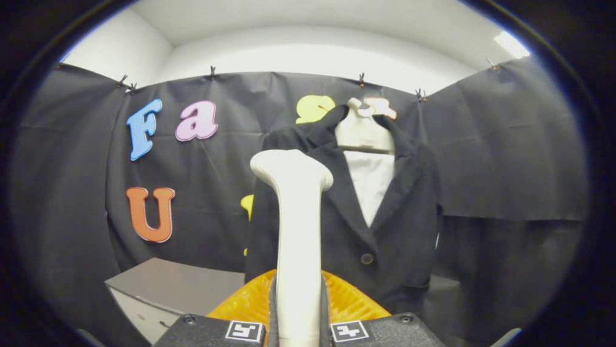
[request] Tell me how far it is between the white shirt at (369, 181) and the dark jacket at (386, 227).
[reply] Best guess: 104 millimeters.
[request] Tell me how far it is between the spot at (393, 242) and the grey box at (175, 287).
[reply] Best guess: 573 millimeters.
[request] Tell me how far it is between the spot at (451, 286) and the spot at (258, 137).
[reply] Best guess: 1267 millimeters.
